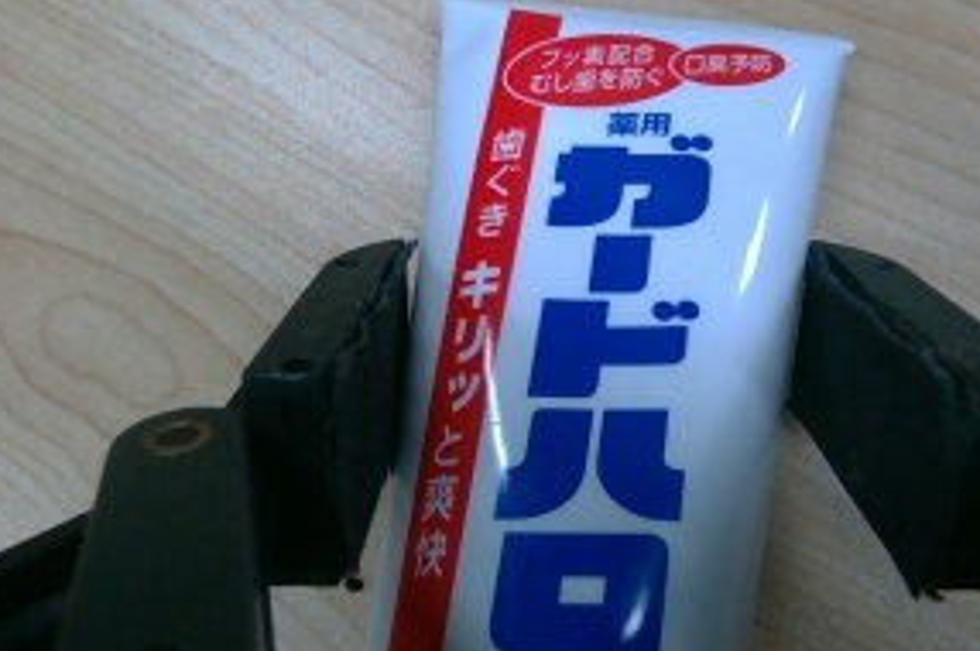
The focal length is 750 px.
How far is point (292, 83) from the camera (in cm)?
12.1
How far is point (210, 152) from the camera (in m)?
0.119
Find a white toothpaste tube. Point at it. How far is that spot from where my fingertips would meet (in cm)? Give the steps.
Where the fingertips would meet: at (598, 303), depth: about 11.2 cm
White toothpaste tube: at (621, 351), depth: about 7.7 cm
Ahead = object depth - fingertip depth = 7.7 - 11.2 = -3.5 cm
Right of the fingertips: about 0.0 cm
Down from the fingertips: about 0.2 cm
Distance = sqrt(ahead^2 + right^2 + down^2) = sqrt((-3.5)^2 + 0.0^2 + 0.2^2) = 3.5 cm
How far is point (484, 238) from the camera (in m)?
0.081
